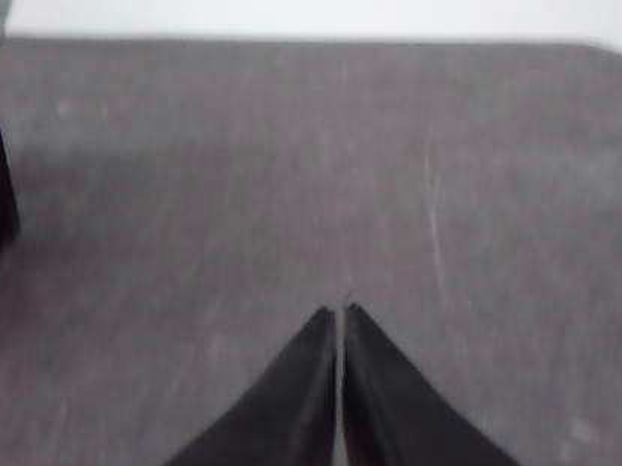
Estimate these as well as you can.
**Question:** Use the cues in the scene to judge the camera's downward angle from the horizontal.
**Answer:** approximately 34 degrees

